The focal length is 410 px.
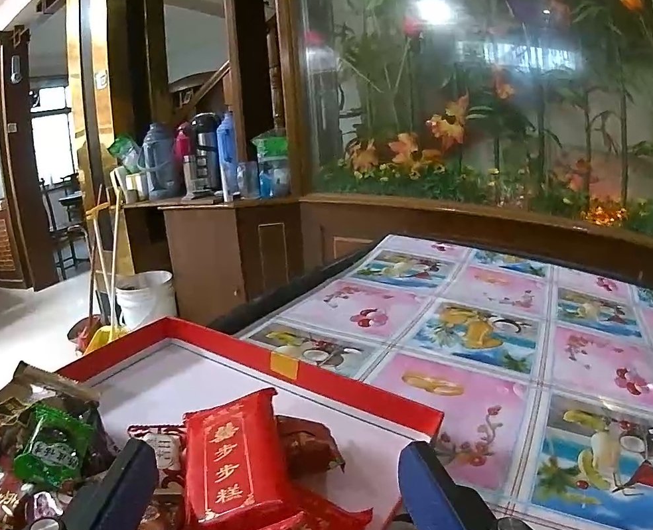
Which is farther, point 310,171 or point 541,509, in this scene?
point 310,171

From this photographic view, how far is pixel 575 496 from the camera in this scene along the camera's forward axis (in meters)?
0.192

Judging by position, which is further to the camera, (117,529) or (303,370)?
(303,370)

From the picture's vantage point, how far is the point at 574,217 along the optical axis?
1.215 meters

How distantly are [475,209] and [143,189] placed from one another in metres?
1.465

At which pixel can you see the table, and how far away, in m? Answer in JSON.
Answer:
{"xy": [596, 347], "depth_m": 0.372}

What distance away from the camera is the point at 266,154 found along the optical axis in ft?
5.069

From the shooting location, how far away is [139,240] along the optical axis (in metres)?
2.008

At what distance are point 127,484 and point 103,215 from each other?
218.9 centimetres

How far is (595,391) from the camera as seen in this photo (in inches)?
11.67

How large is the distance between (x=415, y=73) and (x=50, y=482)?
1507 millimetres

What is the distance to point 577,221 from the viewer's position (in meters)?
1.193

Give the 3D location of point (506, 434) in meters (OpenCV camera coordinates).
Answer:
(0.133, 0.115, 0.256)

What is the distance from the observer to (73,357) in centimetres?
186.5

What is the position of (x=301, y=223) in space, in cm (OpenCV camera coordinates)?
(-9.6, -16.4, 162.0)

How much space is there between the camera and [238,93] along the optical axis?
5.156ft

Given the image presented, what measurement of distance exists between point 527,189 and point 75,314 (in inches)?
108.33

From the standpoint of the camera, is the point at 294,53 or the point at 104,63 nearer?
the point at 294,53

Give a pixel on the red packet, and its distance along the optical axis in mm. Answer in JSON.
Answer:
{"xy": [238, 460], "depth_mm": 181}
